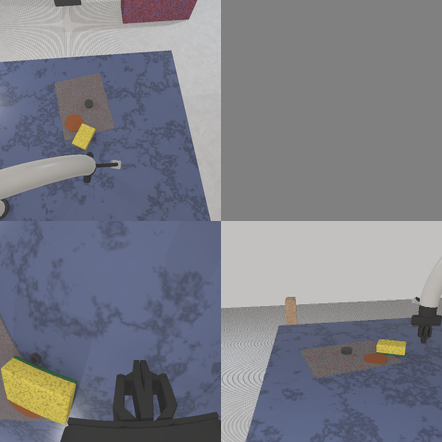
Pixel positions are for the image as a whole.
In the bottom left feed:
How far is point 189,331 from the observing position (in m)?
0.168

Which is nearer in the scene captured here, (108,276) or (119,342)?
(108,276)

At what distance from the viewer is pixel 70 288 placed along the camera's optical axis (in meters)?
0.165

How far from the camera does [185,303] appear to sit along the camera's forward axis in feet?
0.514

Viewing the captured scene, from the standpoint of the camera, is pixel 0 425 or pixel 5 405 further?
pixel 0 425

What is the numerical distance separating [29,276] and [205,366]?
0.264 metres

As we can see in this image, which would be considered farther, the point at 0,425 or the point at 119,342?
the point at 0,425

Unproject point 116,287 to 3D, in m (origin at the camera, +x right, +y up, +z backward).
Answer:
(0.006, 0.047, -0.160)

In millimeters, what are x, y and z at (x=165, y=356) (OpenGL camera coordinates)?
(70, -31, -184)

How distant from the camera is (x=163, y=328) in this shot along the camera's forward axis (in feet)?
0.559

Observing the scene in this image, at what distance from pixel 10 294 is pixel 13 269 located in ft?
0.112

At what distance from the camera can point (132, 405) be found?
8.75 inches

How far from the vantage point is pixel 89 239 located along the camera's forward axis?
0.468ft

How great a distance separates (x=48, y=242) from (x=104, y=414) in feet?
0.884

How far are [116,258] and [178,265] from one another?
67 millimetres

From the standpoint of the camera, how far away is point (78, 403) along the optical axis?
0.234 m

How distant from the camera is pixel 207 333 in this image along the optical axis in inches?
6.54
